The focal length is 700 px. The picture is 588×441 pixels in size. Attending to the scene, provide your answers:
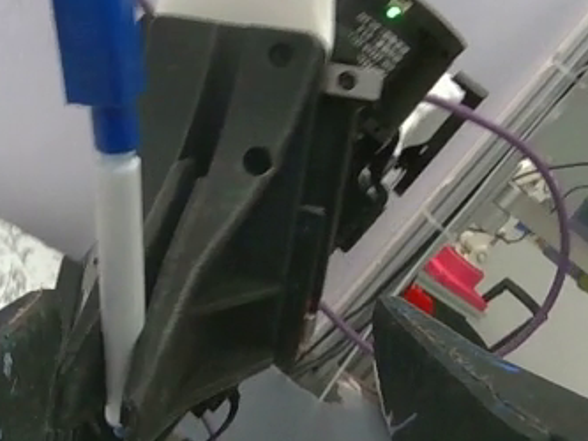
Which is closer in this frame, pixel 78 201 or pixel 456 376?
pixel 456 376

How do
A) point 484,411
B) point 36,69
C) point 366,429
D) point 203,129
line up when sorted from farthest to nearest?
point 366,429 > point 36,69 > point 203,129 > point 484,411

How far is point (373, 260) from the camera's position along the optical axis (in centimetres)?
80.2

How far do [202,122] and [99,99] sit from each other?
7.6cm

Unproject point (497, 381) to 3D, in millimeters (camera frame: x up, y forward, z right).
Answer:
(-22, 97, 27)

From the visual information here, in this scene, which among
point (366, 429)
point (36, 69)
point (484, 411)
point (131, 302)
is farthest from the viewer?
point (366, 429)

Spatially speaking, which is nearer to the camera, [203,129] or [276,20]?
[203,129]

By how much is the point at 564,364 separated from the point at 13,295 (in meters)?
2.551

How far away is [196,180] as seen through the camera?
0.594 ft

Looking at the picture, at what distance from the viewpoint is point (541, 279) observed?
7.136 ft

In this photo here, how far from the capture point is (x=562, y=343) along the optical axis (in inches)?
108.80

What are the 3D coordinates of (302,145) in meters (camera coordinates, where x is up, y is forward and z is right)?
(0.022, 0.200, 0.002)

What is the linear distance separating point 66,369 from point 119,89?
6.4 cm

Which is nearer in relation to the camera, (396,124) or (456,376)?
(456,376)

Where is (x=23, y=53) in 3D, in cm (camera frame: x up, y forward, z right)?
(16.2, 64.9, -26.2)

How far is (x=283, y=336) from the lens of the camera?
211mm

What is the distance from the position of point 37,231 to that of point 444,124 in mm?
438

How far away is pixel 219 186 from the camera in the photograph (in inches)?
7.09

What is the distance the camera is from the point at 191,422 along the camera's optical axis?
1.978ft

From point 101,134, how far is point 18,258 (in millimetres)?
555

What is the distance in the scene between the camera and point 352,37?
27.4 centimetres

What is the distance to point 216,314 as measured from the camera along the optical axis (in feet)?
0.609

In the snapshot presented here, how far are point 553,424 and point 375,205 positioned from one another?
276 millimetres
